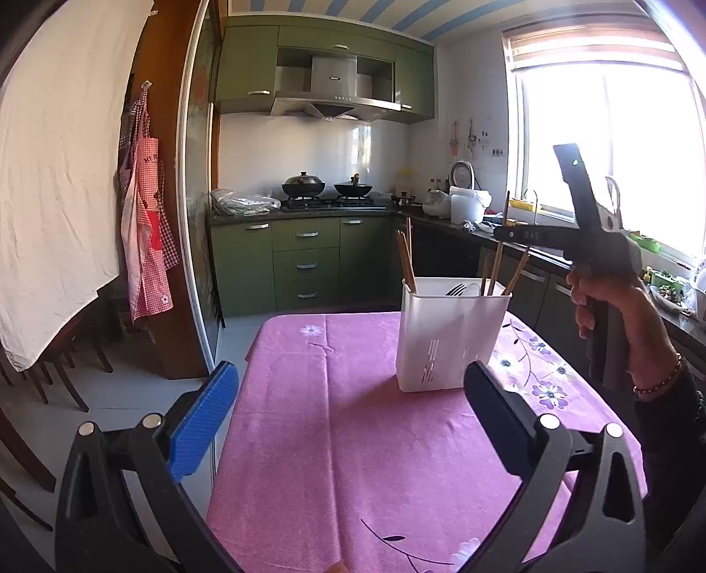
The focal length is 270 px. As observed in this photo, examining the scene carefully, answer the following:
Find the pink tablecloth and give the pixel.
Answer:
(353, 440)

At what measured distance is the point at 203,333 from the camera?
1185mm

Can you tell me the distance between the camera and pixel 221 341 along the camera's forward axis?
1.688 metres

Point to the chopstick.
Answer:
[499, 246]

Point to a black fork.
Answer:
(455, 289)

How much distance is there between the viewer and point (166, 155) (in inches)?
34.07

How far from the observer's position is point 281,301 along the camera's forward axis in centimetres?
191.7

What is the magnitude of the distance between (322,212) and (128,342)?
1744 mm

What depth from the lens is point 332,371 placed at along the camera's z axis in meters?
0.416

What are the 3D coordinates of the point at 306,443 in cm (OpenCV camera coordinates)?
(-5.1, 18.5, 28.3)

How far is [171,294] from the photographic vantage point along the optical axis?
106.5cm

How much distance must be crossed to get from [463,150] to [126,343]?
9.719 ft

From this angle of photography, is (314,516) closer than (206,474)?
Yes

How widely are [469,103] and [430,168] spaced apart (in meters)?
0.701

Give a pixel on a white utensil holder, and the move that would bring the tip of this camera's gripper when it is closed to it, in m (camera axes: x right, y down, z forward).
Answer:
(449, 332), offset (0.127, 0.021, 0.195)

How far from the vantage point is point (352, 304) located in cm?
213.1

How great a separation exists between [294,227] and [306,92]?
982mm

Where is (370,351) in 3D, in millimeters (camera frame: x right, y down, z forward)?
(36, 111, 467)

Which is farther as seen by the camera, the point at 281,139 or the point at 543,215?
the point at 281,139

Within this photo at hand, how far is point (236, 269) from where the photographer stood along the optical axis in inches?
67.57

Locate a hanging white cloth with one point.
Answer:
[53,176]

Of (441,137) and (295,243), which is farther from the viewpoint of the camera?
(441,137)
